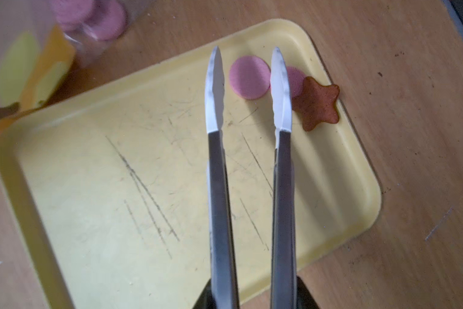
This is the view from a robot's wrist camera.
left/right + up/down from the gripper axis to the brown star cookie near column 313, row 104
62 millimetres to the right / 53 millimetres up
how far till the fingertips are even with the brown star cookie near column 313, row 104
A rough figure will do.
approximately 148 millimetres
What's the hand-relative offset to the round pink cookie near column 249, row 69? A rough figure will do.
2 millimetres to the left / 82 millimetres up / 172 millimetres forward
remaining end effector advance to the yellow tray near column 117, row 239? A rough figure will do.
approximately 76 millimetres
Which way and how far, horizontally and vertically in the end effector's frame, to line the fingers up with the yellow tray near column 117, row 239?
121 millimetres to the left / 47 millimetres down
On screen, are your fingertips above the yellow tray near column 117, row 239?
no
